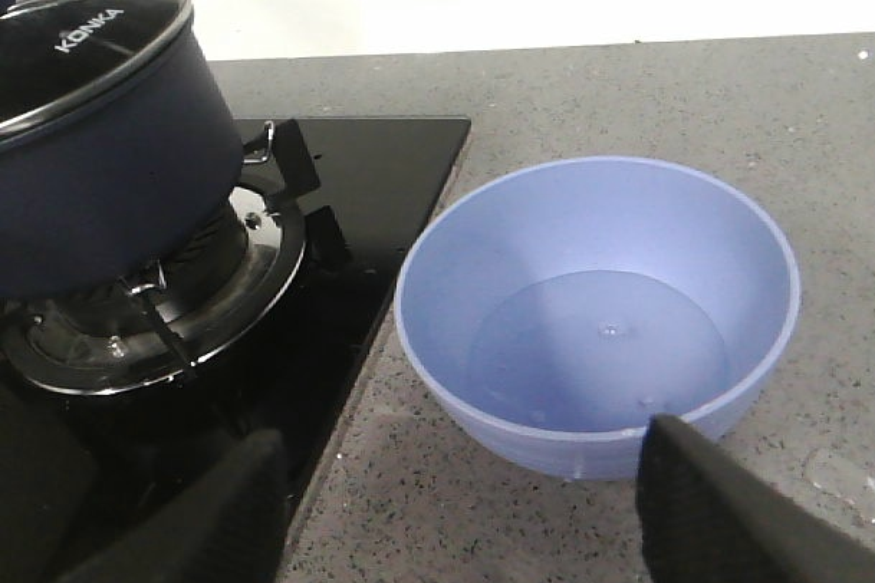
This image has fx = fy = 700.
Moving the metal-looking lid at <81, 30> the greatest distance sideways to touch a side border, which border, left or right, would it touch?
Right.
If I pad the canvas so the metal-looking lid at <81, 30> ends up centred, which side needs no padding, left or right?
Right.
